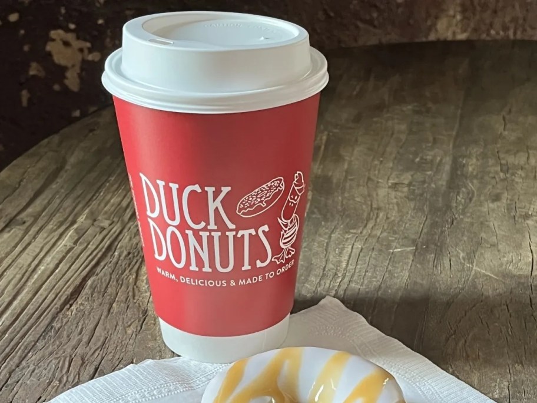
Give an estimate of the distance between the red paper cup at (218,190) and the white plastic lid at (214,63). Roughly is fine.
approx 5 cm
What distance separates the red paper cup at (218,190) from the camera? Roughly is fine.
It's about 38 cm away.
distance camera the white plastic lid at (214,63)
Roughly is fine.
Roughly 36 cm from the viewpoint.
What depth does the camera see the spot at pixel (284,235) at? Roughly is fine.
I'd estimate 40 cm.
